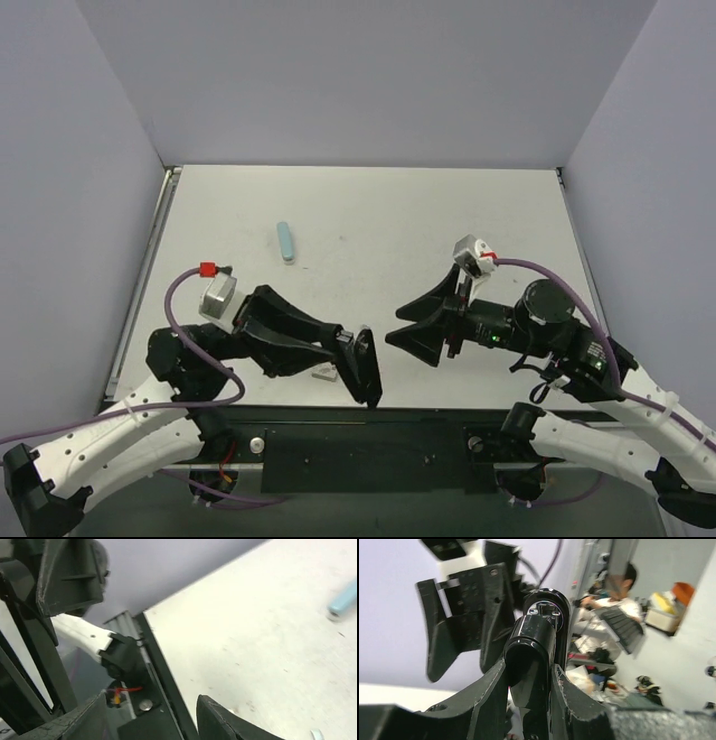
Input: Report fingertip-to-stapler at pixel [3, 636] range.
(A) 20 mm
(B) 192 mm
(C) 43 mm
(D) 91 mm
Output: D
